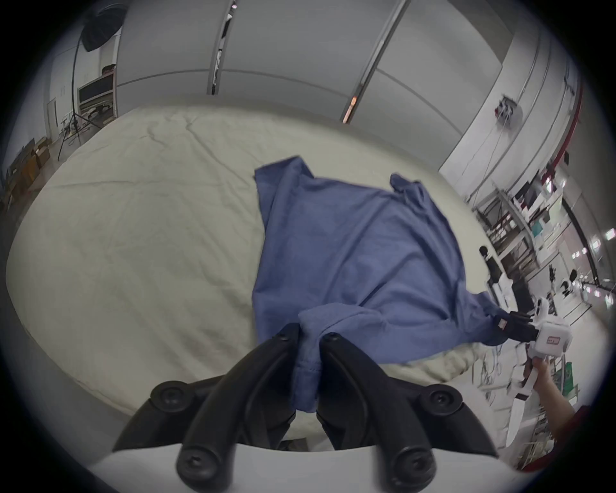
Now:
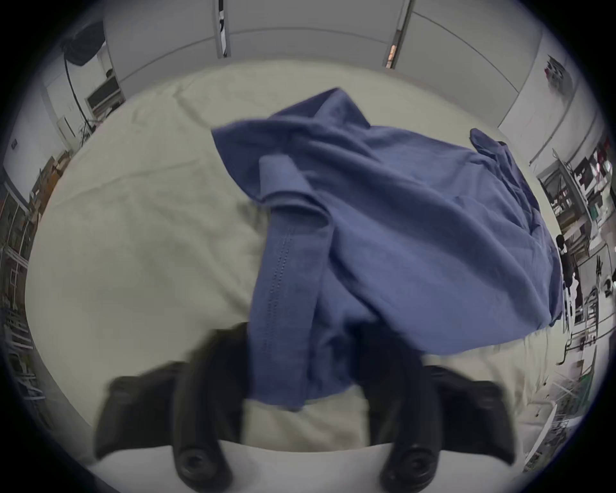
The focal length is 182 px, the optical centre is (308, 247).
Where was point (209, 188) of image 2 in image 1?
[231, 199]
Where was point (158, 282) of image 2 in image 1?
[203, 238]
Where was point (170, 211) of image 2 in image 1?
[208, 206]
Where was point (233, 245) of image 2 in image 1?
[246, 225]
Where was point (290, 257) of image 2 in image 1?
[274, 229]
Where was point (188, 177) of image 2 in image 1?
[218, 191]
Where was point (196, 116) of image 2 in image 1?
[213, 153]
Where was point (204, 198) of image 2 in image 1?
[229, 203]
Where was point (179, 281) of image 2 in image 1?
[217, 237]
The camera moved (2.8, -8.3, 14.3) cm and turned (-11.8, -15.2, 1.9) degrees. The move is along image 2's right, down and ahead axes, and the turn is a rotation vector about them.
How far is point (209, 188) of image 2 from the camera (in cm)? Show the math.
Match in image 1: (231, 199)
Lens distortion: too large to triangulate
Estimated depth ≈ 13.2 cm
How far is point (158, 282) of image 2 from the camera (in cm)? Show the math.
Match in image 1: (203, 238)
Lens distortion: too large to triangulate
Estimated depth ≈ 10.2 cm
